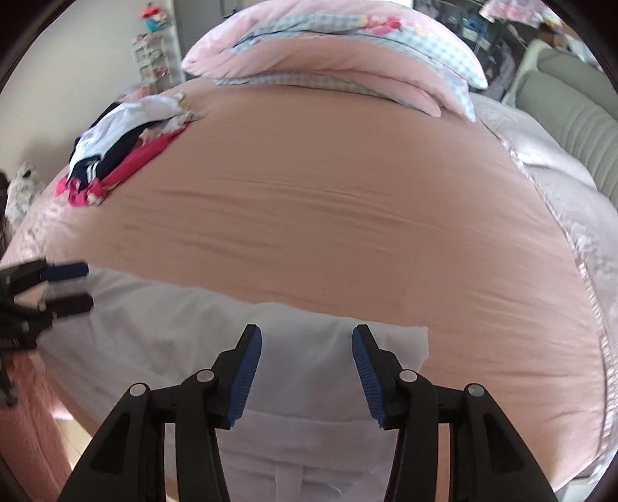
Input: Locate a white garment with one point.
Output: (162, 328)
